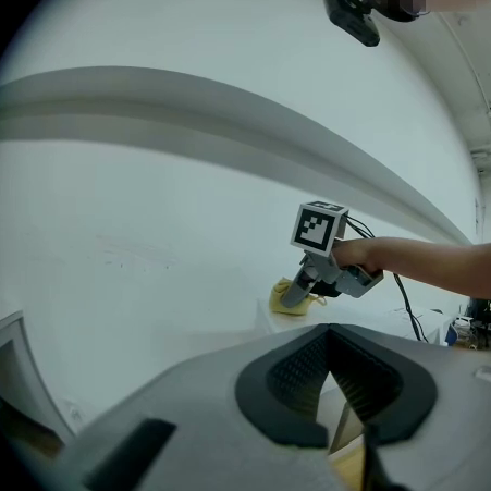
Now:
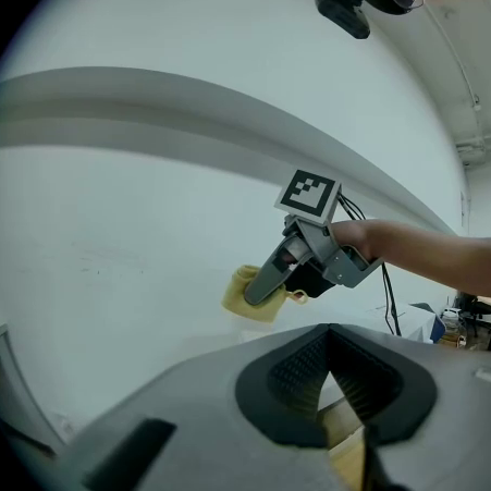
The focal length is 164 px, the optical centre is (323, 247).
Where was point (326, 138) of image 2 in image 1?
[348, 145]
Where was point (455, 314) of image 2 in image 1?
[467, 322]
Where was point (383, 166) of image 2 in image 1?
[401, 172]
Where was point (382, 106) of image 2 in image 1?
[399, 113]
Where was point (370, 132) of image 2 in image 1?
[389, 139]
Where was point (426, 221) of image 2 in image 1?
[440, 227]
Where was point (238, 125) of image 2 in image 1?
[265, 129]
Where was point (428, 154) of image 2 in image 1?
[443, 160]
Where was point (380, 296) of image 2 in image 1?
[394, 301]
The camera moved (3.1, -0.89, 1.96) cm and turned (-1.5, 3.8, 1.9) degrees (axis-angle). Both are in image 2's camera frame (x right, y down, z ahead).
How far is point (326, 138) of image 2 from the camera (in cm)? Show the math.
Same point in image 1: (348, 145)
Lens distortion: too large to triangulate
Depth ≈ 49.4 cm
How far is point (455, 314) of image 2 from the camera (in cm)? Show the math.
Same point in image 1: (467, 322)
Lens distortion: too large to triangulate
Depth ≈ 166.5 cm
